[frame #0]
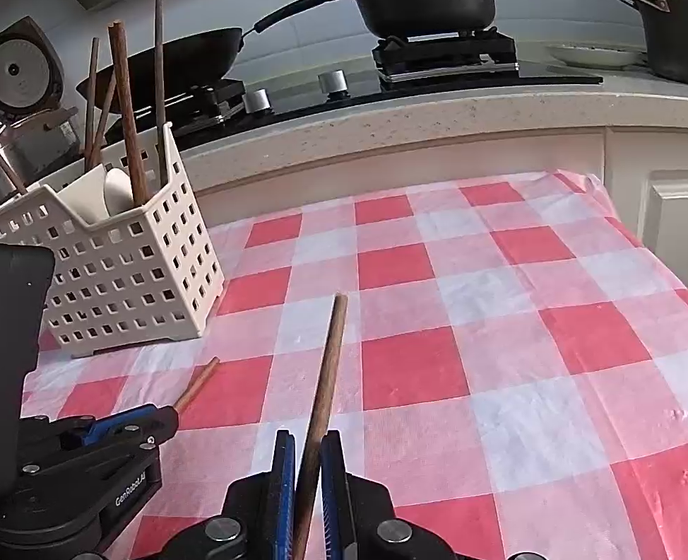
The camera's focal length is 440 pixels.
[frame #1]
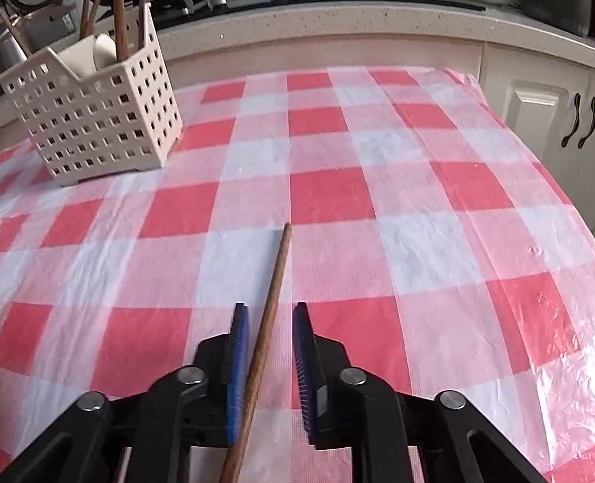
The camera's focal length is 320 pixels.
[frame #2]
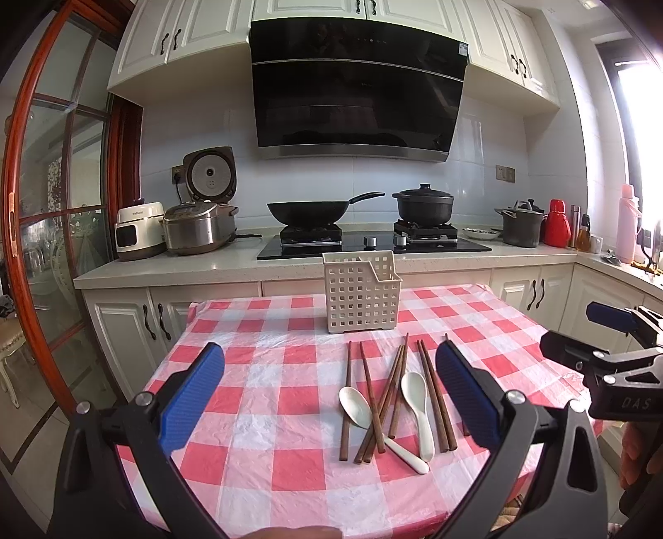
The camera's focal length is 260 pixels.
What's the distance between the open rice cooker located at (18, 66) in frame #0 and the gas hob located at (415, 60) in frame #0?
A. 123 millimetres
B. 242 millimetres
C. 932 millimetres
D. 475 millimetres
C.

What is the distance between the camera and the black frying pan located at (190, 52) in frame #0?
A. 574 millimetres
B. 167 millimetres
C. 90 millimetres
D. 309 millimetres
A.

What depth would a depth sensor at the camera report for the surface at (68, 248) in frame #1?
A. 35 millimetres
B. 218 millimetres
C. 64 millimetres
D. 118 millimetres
B.

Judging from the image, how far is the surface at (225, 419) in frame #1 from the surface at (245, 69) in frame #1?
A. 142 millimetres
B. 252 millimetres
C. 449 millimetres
C.

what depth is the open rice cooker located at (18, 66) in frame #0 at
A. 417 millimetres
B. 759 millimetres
B.

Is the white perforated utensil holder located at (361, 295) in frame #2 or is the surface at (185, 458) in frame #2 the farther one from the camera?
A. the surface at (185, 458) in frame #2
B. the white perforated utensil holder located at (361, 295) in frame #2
B.

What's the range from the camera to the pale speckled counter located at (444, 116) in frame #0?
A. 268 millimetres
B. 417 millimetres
B.

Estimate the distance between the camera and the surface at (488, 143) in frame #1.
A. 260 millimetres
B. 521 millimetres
A.

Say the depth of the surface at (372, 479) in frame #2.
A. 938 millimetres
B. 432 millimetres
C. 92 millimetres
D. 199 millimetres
D.

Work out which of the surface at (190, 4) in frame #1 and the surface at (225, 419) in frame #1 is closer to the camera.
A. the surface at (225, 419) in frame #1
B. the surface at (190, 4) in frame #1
A.

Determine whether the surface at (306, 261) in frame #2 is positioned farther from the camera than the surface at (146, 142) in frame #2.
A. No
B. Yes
A.

